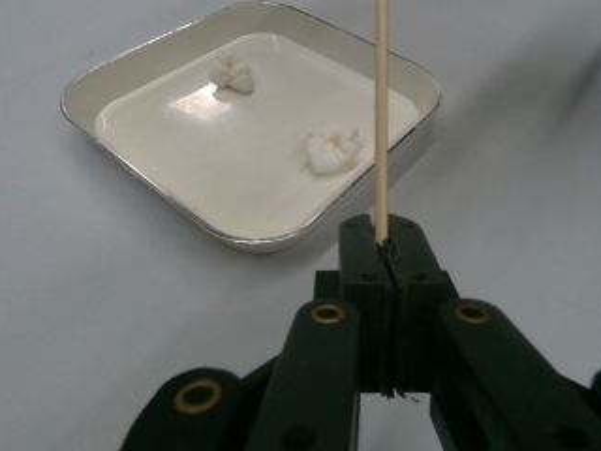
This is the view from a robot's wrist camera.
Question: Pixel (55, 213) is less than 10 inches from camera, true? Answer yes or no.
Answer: yes

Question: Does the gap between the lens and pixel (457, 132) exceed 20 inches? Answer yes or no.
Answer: no

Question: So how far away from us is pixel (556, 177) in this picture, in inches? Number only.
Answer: 7.7

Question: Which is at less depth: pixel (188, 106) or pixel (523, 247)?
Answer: pixel (523, 247)

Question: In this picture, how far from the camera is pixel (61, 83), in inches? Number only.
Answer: 9.5

